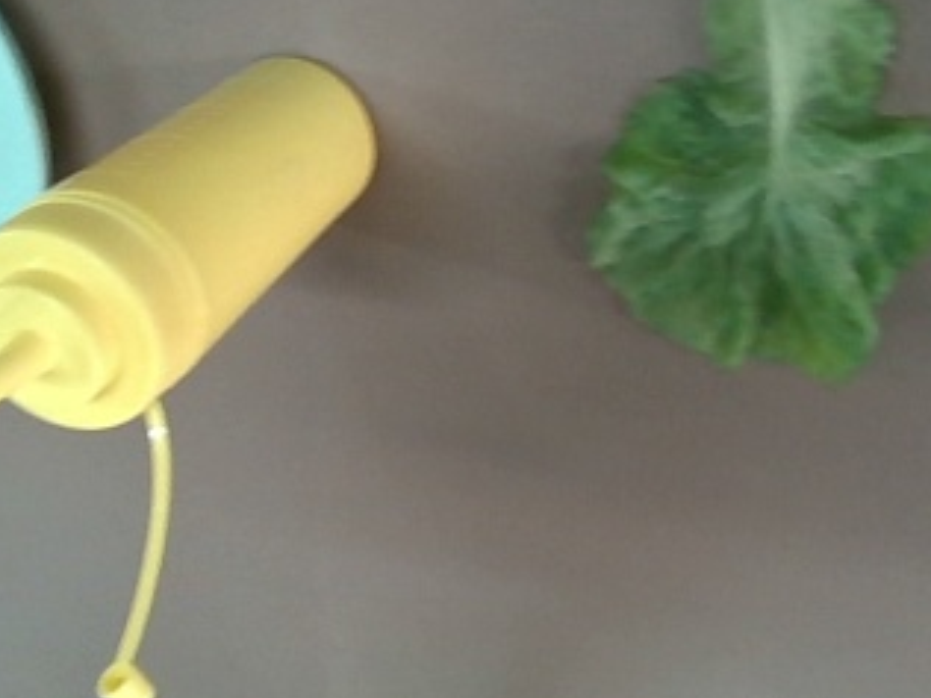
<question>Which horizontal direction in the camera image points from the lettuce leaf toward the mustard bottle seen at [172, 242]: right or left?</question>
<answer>Left</answer>
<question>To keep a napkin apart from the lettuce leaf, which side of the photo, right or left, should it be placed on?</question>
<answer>Left</answer>
